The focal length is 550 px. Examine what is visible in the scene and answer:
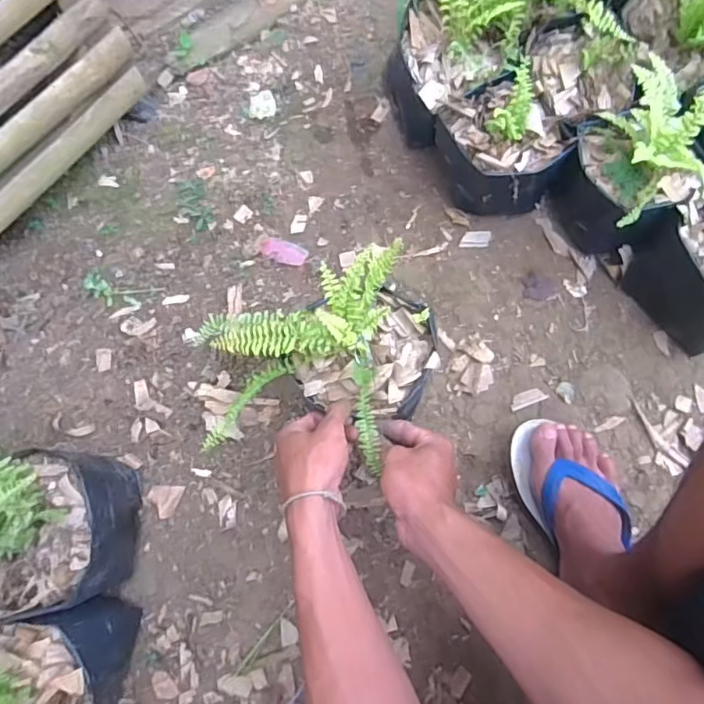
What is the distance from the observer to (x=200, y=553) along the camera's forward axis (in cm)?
66.1

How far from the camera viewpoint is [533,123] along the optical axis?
2.149 feet

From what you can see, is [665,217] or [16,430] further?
[16,430]

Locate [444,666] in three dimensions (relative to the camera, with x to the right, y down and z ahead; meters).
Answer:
(0.105, 0.352, 0.618)

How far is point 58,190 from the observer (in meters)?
0.81

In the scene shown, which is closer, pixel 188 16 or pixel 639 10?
pixel 639 10

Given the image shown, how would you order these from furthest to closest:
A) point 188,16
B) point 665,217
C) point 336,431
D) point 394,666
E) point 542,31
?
point 188,16, point 542,31, point 665,217, point 336,431, point 394,666

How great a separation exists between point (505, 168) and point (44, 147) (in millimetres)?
579

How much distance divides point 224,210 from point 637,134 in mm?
552

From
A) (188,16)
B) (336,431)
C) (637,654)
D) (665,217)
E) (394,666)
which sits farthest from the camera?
(188,16)

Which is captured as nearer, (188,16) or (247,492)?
(247,492)

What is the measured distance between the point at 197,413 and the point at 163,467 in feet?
0.24

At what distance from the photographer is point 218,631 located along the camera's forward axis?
0.64 metres

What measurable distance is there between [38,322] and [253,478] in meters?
0.36

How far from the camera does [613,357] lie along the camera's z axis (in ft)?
2.23

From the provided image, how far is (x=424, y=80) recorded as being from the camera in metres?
0.69

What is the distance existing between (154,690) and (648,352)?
0.71 m

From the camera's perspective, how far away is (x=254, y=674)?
63.3 cm

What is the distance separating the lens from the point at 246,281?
0.75 metres

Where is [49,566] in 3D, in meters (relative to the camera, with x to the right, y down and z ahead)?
(-0.291, 0.206, 0.558)

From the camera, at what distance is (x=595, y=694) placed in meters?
0.33

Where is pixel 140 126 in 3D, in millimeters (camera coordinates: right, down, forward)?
(-312, -338, 832)

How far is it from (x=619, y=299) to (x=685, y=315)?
8.2 centimetres
